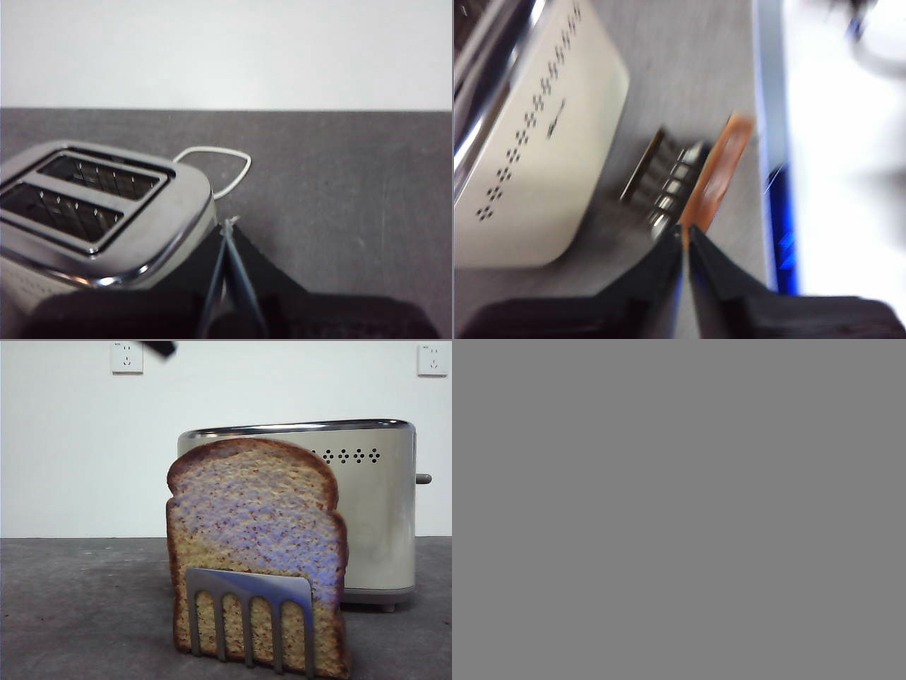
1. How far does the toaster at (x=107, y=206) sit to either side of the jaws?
11.3 cm to the left
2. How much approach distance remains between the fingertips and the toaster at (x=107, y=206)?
approximately 14.3 cm
